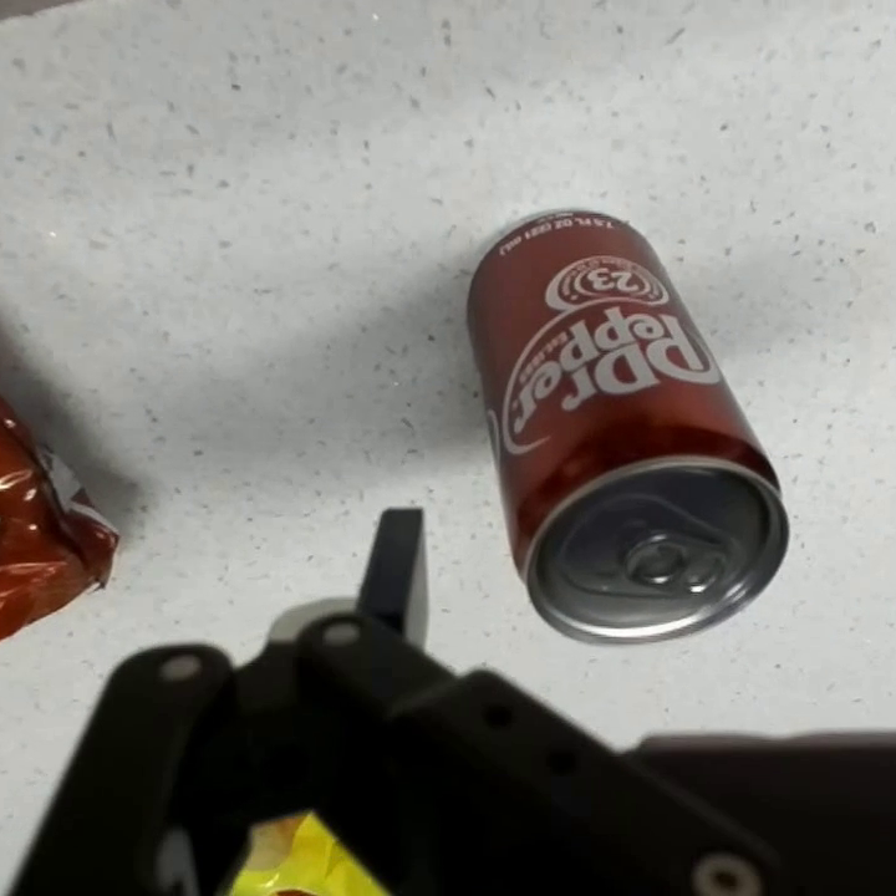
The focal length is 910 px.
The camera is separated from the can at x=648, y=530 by 17.9 cm.
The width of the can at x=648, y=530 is 5.1 cm.
